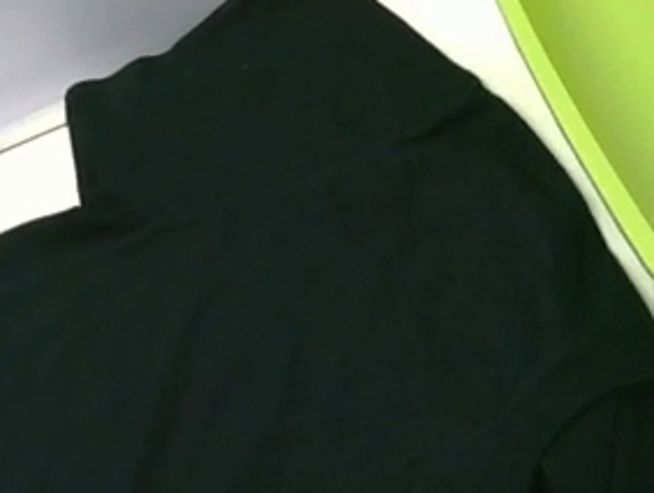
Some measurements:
The distance from the camera to the spot at 562,380 is 37 centimetres.
A straight line from the spot at 454,181 to the spot at 61,167 would be 26 centimetres long.
From the viewpoint of this photo, the spot at 454,181 is 43 centimetres away.
Going straight from the spot at 310,26 to the spot at 407,262 covers 17 centimetres.
The camera sees the spot at 93,56 at a depth of 62 centimetres.
Along the camera's viewing axis, the spot at 595,352 is 37 centimetres out.
From the viewpoint of this photo, the spot at 310,26 is 52 centimetres away.
